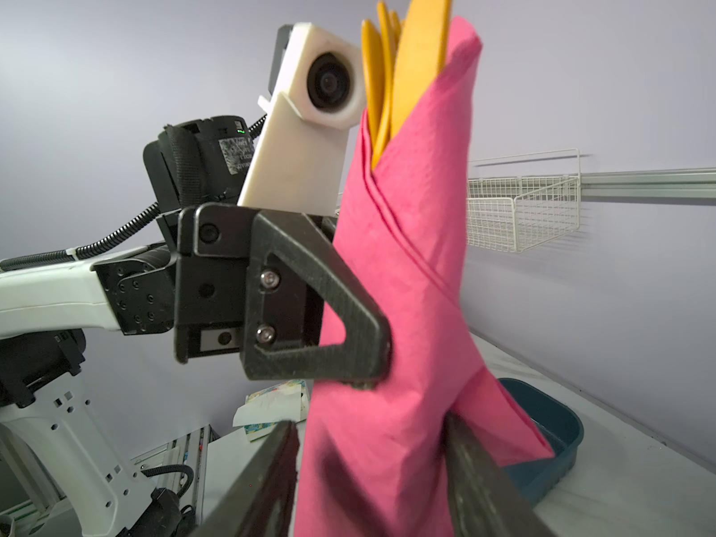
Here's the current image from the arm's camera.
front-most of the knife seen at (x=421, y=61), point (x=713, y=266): The knife seen at (x=421, y=61)
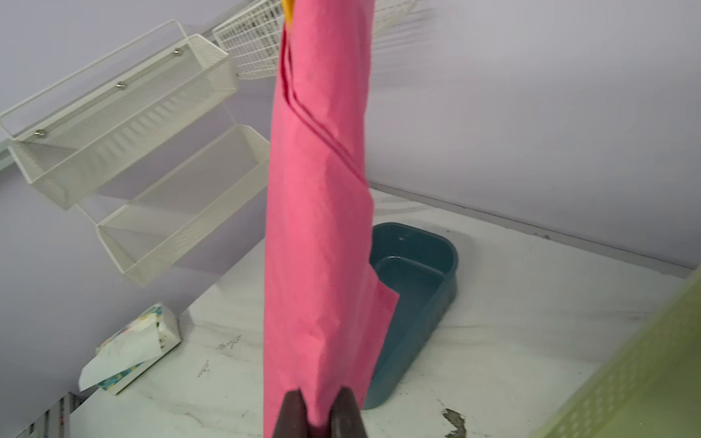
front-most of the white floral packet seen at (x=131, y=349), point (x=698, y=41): Point (x=698, y=41)
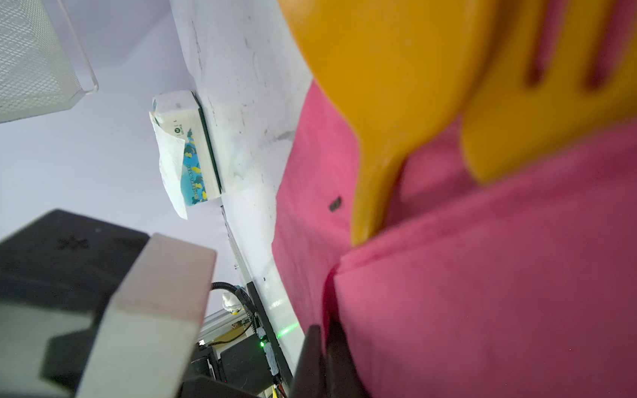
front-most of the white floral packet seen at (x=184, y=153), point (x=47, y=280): Point (x=47, y=280)
